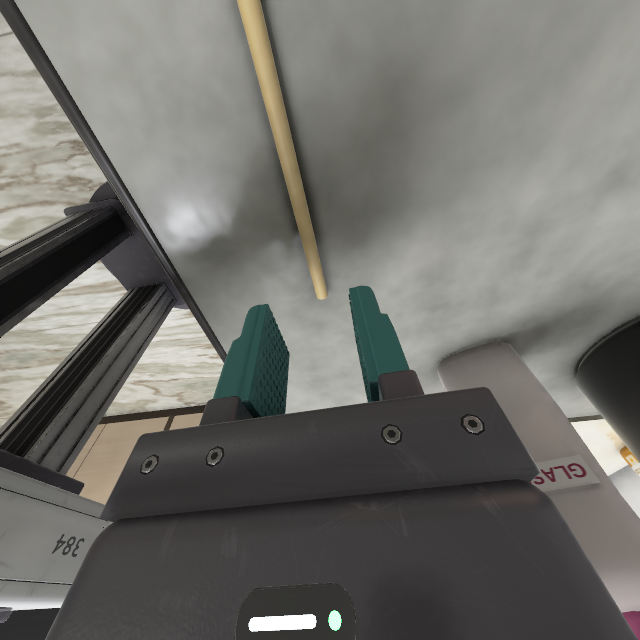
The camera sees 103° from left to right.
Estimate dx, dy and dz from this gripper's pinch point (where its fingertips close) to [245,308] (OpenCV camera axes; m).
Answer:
(-0.059, -0.012, 0.077)

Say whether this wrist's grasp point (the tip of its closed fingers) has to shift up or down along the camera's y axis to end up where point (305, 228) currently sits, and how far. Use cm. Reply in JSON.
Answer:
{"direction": "up", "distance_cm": 5.9}

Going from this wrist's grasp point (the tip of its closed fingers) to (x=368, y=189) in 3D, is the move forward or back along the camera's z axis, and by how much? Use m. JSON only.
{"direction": "forward", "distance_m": 0.021}

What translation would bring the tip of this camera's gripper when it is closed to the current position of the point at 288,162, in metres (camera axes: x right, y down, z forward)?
(-0.015, -0.085, 0.003)

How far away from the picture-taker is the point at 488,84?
12.3cm

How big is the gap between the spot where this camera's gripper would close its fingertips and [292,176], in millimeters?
82

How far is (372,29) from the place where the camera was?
0.361 ft

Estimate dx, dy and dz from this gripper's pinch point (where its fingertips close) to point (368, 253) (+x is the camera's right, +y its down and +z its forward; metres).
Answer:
(0.036, -0.049, 0.048)

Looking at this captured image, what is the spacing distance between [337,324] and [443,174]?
0.13 m

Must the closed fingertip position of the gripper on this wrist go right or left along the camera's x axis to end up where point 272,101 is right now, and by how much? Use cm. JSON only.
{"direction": "left", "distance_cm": 2.0}

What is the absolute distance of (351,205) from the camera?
158 millimetres

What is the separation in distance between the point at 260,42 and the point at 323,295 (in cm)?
13.2

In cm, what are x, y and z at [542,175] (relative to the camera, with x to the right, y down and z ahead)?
(13.2, -8.6, 15.0)

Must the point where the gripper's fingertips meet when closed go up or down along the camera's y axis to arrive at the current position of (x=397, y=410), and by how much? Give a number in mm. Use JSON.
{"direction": "down", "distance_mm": 20}

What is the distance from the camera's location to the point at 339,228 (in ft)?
0.55

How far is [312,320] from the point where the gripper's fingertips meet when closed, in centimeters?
8.8

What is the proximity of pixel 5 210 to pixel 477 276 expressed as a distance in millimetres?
1472

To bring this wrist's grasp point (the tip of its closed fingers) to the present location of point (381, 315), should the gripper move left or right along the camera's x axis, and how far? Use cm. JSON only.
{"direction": "right", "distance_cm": 2.6}

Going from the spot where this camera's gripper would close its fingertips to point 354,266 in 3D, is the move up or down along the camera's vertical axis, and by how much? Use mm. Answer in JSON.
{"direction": "up", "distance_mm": 41}

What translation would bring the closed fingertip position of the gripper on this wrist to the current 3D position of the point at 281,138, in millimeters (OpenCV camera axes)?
(-17, -93, -4)
